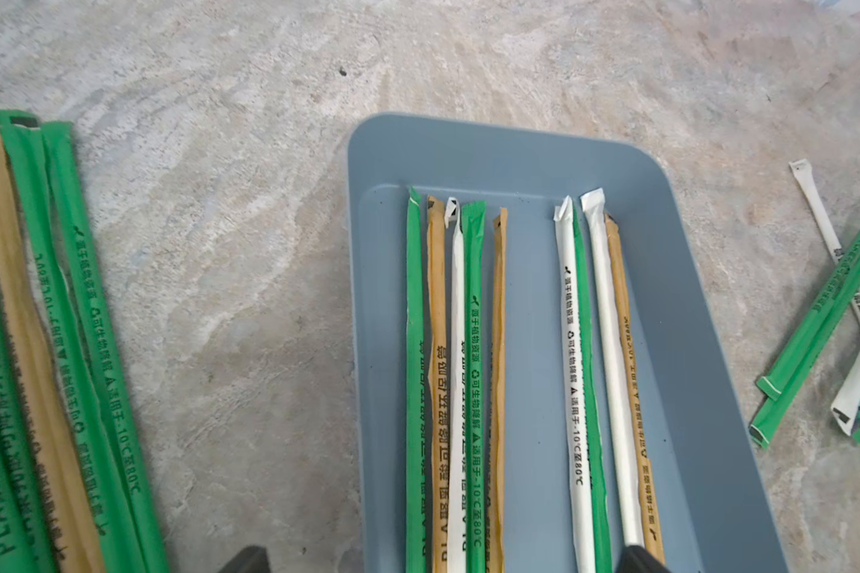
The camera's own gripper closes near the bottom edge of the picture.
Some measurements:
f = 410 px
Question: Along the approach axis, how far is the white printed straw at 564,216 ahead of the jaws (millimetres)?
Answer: 185mm

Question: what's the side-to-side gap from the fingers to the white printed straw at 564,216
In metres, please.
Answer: right by 0.071m

